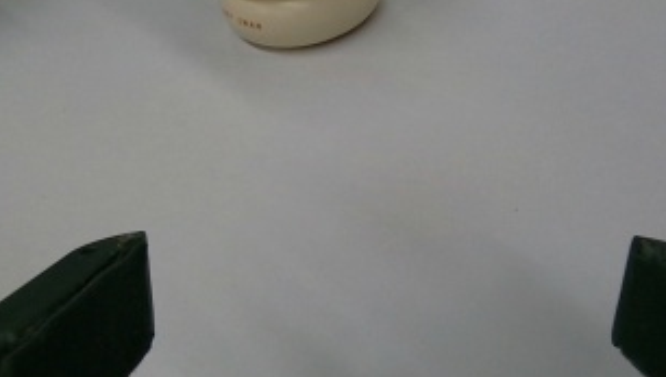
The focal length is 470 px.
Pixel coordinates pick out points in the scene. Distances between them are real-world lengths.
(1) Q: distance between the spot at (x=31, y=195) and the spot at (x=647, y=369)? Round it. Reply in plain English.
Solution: I get 27 centimeters.
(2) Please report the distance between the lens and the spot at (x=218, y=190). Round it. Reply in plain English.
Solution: I'd say 22 centimeters.
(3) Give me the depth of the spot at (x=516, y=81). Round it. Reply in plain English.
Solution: Looks like 24 centimeters.
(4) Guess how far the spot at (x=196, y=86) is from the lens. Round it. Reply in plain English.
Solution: The spot at (x=196, y=86) sits about 28 centimeters away.
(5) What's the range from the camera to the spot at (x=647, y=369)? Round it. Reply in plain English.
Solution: The depth is 8 centimeters.
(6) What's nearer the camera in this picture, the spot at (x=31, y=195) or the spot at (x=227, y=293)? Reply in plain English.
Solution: The spot at (x=227, y=293) is closer to the camera.
